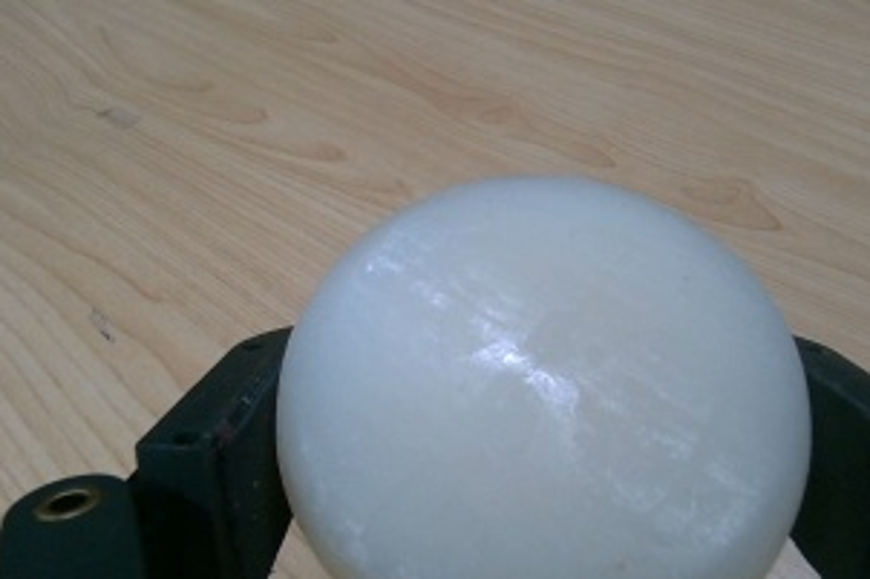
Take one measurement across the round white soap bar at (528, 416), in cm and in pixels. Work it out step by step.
True span: about 6.1 cm
Endpoints: (324, 280), (762, 573)
Apparent span = sqrt((762 - 324)^2 + (573 - 280)^2) = 527 px
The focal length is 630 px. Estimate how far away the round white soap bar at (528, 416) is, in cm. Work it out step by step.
Distance from the camera = focal length * true span / apparent span = 630 * 6.1 / 527 = 7.3 cm
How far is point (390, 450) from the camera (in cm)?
6.9
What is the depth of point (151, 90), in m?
0.304
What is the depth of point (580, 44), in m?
0.299
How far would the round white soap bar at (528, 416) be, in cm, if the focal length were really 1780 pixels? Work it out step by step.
Distance from the camera = focal length * true span / apparent span = 1780 * 6.1 / 527 = 20.6 cm
